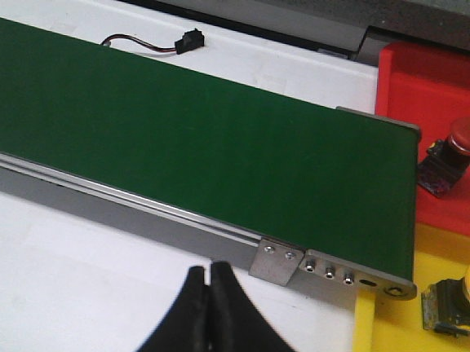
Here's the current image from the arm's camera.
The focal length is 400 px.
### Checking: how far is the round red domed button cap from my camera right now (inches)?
The depth is 14.0in.

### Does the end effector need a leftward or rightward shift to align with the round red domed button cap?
The round red domed button cap? right.

